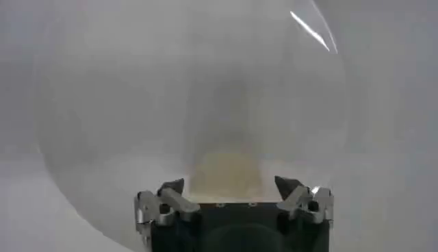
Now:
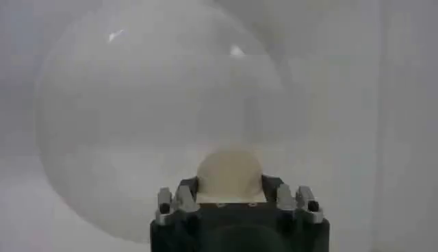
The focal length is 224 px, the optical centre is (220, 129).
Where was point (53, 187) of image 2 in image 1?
[59, 187]
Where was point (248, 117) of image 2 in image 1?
[297, 103]
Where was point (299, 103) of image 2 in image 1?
[358, 87]
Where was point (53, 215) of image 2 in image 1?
[59, 221]
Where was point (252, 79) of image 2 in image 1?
[304, 54]
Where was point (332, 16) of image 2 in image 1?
out of view
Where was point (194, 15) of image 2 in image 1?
out of view
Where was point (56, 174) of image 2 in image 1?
[62, 171]
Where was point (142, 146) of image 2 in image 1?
[167, 137]
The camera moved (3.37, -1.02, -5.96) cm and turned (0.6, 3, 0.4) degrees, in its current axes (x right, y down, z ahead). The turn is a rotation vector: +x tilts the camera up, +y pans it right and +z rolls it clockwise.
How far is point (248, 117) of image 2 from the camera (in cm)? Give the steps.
Match in image 1: (297, 103)
Lens distortion: small
Corrected for the turn = (297, 103) rotated by (-0.6, -3, -0.4) degrees = (284, 105)
Parallax in x = 284 − 248 = 36 px
Pixels from centre = 284 − 220 = 64 px
Depth = (focal length × move right − pixels from centre × move ahead) ÷ parallax = (224 × 3.37 − 64 × (-5.96)) ÷ 36 = (754.88 − (-381.44)) ÷ 36 = 1136.32 ÷ 36 = 31.6 cm
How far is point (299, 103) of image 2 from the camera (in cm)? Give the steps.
Match in image 1: (358, 87)
Lens distortion: small
Corrected for the turn = (358, 87) rotated by (-0.6, -3, -0.4) degrees = (342, 90)
Parallax in x = 342 − 299 = 43 px
Pixels from centre = 342 − 220 = 122 px
Depth = (focal length × move right − pixels from centre × move ahead) ÷ parallax = (224 × 3.37 − 122 × (-5.96)) ÷ 43 = (754.88 − (-727.12)) ÷ 43 = 1482 ÷ 43 = 34.5 cm
